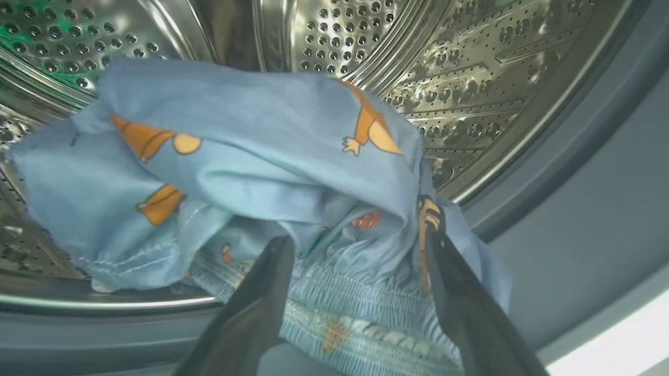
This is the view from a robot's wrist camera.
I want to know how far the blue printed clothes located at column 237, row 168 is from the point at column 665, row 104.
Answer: 15 cm.
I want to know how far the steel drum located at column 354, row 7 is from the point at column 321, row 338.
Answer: 35 cm.
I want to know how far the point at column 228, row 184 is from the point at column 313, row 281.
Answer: 6 cm.
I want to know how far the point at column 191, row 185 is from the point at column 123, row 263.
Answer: 5 cm.
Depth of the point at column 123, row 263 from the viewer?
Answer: 13 cm.
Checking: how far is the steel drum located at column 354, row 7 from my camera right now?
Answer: 37 cm.
